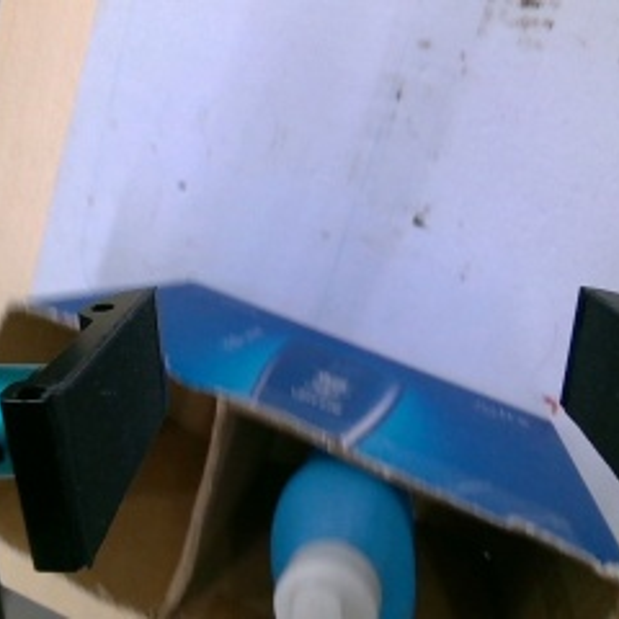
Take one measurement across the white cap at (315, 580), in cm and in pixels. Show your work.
True span ~ 3.1 cm
Endpoints: (279, 580), (377, 580)
Span in the image = 377 - 279 = 98 px
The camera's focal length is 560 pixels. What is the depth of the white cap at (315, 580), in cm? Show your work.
Depth = focal length * true span / span in the image = 560 * 3.1 / 98 = 17.7 cm
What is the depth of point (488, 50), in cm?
32.0
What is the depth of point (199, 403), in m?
0.377
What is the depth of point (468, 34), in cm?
32.1
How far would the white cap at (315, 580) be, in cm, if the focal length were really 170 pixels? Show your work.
Depth = focal length * true span / span in the image = 170 * 3.1 / 98 = 5.4 cm
